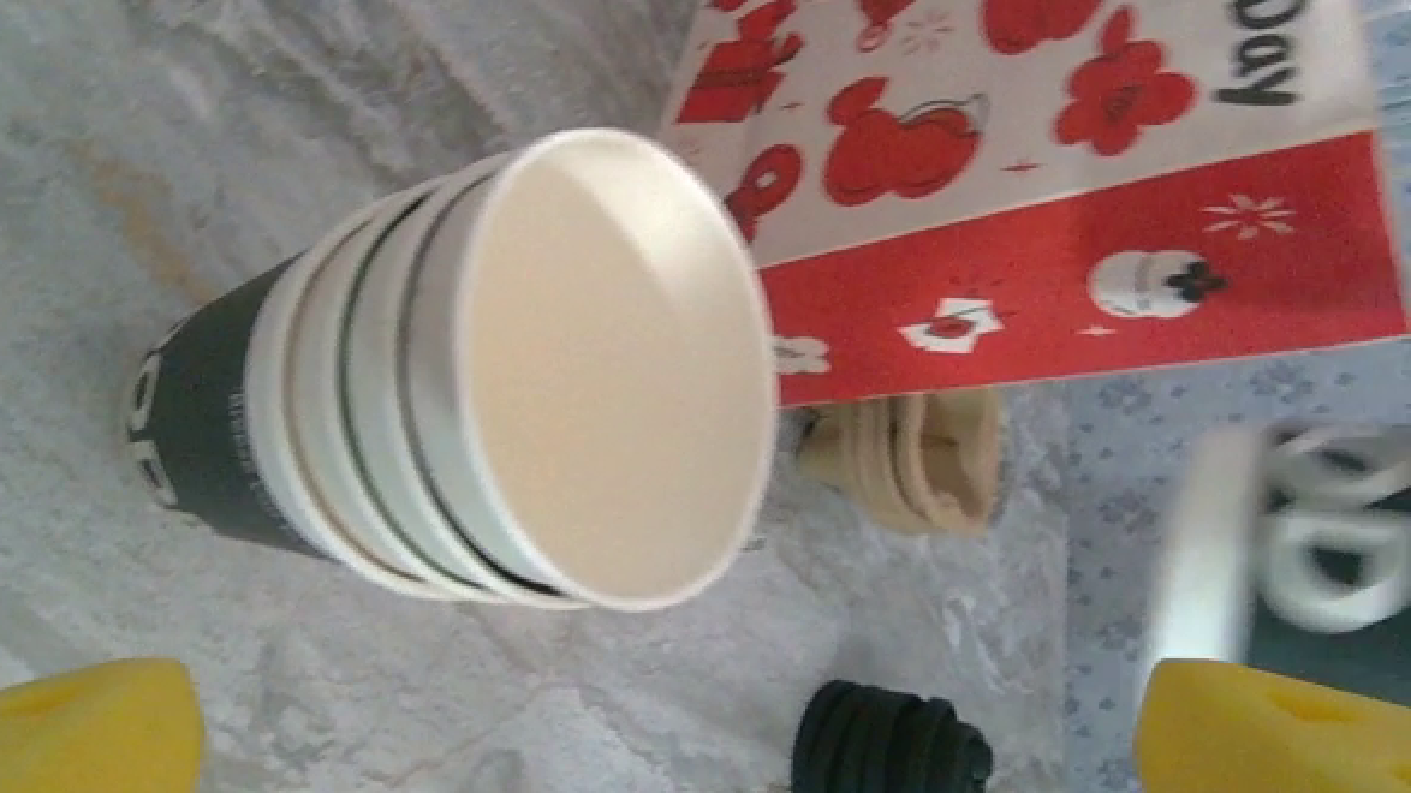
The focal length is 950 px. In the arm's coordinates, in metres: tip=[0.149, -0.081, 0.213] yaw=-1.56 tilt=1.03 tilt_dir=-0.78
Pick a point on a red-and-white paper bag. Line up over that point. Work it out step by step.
Red-and-white paper bag: pixel (1030, 114)
Going straight down, the gripper lands at: (14, 610)
Gap right in the image ≈ 0.218 m
Gap up in the image ≈ 0.154 m
Image right, in the arm's axes = (cos(yaw), sin(yaw)) = (cos(-1.56), sin(-1.56)) = (0.011, -1.000)
Image up, in the arm's axes = (-sin(yaw), cos(yaw)) = (1.000, 0.011)
Move = gap right × image right + gap up × image up = 0.218 × (0.011, -1.000) + 0.154 × (1.000, 0.011) = (0.156, -0.216) m
New position = tip + move = (0.149, -0.081) + (0.156, -0.216) = (0.305, -0.297) m
Length of the move = √(0.156² + (-0.216)²) = 0.266 m
Lined up to begin with (within 0.02 m)? 0.266 ≥ 0.02, so no
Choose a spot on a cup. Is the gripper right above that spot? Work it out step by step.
Cup: pixel (650, 380)
Going straight down, the gripper lands at: (14, 610)
Gap right in the image ≈ 0.073 m
Gap up in the image ≈ 0.050 m
Image right, in the arm's axes = (cos(yaw), sin(yaw)) = (cos(-1.56), sin(-1.56)) = (0.011, -1.000)
Image up, in the arm's axes = (-sin(yaw), cos(yaw)) = (1.000, 0.011)
Move = gap right × image right + gap up × image up = 0.073 × (0.011, -1.000) + 0.050 × (1.000, 0.011) = (0.051, -0.072) m
New position = tip + move = (0.149, -0.081) + (0.051, -0.072) = (0.200, -0.153) m
Length of the move = √(0.051² + (-0.072)²) = 0.088 m
Lined up (within 0.02 m)? 0.088 ≥ 0.02, so no
